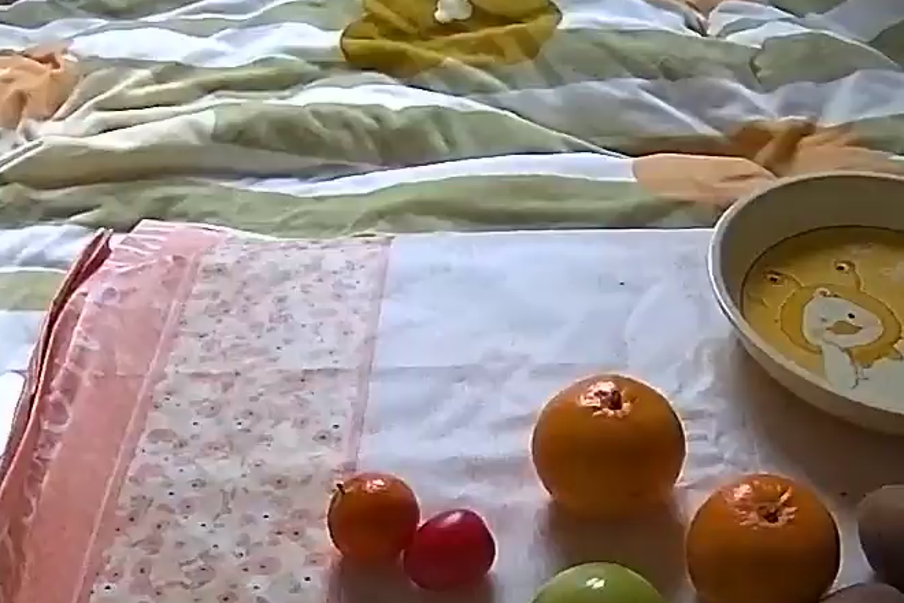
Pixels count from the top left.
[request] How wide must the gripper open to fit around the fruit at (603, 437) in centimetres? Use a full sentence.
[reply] The real width of the fruit at (603, 437) is roughly 6.0 centimeters.
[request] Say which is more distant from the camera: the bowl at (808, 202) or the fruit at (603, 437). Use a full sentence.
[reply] Between the bowl at (808, 202) and the fruit at (603, 437), the object deeper in the scene is the bowl.
